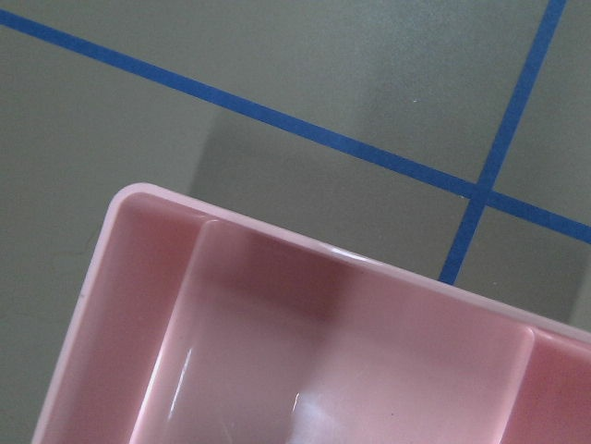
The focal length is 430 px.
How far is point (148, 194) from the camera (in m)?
0.183
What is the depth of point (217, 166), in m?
0.284
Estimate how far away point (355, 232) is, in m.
0.275
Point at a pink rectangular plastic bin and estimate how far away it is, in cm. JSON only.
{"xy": [224, 327], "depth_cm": 27.8}
